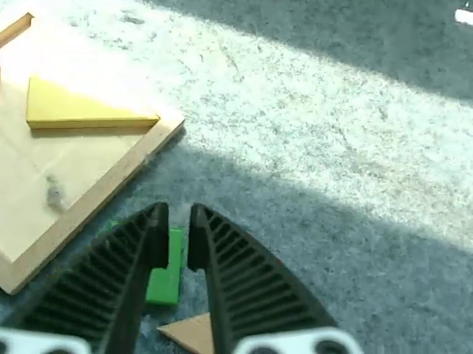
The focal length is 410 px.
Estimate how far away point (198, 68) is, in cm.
24.6
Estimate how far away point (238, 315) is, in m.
0.083
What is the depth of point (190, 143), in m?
0.225
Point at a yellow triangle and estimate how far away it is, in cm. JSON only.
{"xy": [56, 106], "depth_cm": 21.5}
